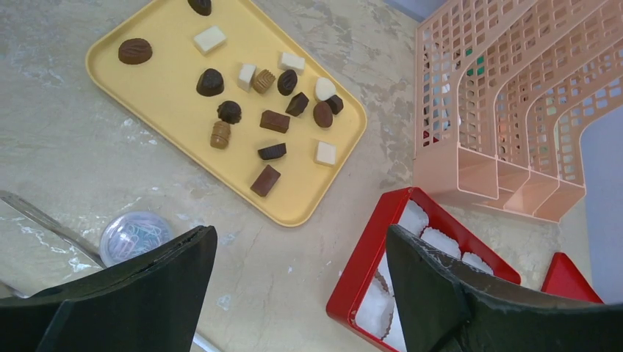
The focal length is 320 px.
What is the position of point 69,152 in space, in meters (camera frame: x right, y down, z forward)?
(-0.250, -0.027, 0.316)

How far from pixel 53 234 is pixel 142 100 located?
6.31 inches

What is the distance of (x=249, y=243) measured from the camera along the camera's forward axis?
14.85 inches

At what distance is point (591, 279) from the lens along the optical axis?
68.0 centimetres

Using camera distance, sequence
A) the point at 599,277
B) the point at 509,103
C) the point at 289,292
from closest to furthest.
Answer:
the point at 289,292 → the point at 509,103 → the point at 599,277

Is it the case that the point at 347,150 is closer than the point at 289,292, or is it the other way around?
the point at 289,292

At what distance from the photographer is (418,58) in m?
0.559

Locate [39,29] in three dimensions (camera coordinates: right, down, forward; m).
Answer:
(-0.287, -0.155, 0.324)

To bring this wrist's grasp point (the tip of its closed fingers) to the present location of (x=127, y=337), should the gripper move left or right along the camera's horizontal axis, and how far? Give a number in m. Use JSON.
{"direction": "left", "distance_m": 0.039}

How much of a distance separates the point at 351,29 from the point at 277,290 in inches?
16.25

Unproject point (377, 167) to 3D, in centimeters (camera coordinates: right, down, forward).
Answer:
(9.3, -1.8, 48.1)

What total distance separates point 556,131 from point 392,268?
26.07 inches

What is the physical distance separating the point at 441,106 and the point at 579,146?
12.47 inches

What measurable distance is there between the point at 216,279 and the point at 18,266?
0.175 m

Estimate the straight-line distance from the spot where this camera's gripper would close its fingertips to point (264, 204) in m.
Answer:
0.249

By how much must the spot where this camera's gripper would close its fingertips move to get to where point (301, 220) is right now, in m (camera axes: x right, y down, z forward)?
(-0.011, 0.027, 0.252)

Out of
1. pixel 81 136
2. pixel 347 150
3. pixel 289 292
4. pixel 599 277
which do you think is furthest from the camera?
pixel 599 277

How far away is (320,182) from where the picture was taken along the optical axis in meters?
0.429

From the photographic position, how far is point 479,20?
0.447 metres

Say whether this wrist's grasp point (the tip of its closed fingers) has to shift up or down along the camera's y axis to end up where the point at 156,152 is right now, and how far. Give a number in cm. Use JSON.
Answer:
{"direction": "up", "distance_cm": 5.5}

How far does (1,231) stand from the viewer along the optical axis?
283mm

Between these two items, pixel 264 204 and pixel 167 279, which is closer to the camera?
pixel 167 279

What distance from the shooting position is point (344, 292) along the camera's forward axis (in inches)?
15.24

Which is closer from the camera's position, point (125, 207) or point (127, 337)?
point (127, 337)

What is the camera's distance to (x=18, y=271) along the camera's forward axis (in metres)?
0.283

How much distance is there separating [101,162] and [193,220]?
110 millimetres

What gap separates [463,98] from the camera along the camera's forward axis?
1.905 feet
